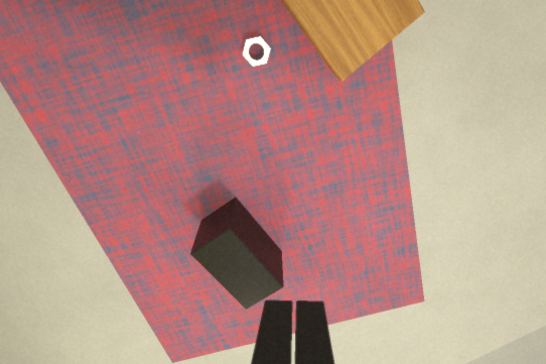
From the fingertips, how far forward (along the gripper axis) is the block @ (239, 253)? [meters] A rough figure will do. about 0.11m
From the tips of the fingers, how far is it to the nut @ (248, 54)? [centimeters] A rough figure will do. about 16cm
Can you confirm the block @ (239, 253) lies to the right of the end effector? no
